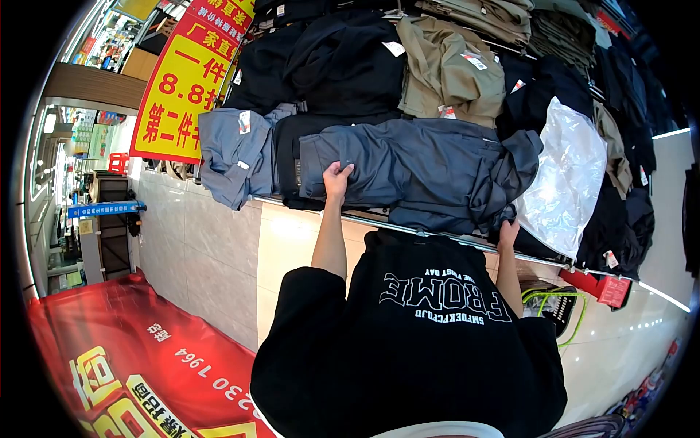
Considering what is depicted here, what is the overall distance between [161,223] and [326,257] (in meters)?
2.767

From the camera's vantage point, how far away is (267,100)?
67.4 centimetres

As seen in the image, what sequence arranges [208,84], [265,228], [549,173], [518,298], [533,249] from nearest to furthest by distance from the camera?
1. [518,298]
2. [549,173]
3. [533,249]
4. [208,84]
5. [265,228]

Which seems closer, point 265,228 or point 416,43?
point 416,43

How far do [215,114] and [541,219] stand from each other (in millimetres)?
1212

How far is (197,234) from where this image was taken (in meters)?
1.781

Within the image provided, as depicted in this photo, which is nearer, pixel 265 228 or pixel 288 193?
pixel 288 193

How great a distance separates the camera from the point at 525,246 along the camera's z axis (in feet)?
1.873

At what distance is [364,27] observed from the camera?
450 mm

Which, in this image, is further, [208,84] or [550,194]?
[208,84]

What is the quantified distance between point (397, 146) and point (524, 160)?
1.232ft

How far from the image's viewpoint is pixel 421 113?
627 mm

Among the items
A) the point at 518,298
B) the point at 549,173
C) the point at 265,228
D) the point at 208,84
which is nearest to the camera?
the point at 518,298

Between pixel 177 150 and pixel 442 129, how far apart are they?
97.3cm

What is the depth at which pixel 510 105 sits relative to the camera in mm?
487

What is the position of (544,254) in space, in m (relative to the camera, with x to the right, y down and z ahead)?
(0.608, 0.110, 0.542)

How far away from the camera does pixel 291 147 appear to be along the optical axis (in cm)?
66.9

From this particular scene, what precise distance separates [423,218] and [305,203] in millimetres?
372

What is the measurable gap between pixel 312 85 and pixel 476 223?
66.7 centimetres

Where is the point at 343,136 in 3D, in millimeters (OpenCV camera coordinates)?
(-43, -231, 592)

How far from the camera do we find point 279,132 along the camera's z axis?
0.684 meters

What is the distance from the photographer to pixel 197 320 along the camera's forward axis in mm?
1849

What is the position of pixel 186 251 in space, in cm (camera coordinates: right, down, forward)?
(-183.3, 33.0, 186.1)
